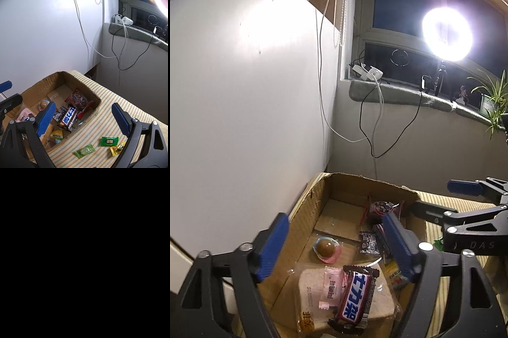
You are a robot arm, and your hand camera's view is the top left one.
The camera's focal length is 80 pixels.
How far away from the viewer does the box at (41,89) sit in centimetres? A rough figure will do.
23 centimetres.
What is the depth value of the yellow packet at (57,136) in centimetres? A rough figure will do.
14 centimetres.
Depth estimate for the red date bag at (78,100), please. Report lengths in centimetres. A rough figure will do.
19 centimetres.
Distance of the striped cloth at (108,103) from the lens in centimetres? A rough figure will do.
23 centimetres.
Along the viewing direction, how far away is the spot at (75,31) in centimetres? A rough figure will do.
29 centimetres.
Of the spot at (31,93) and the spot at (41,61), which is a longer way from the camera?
The spot at (41,61).
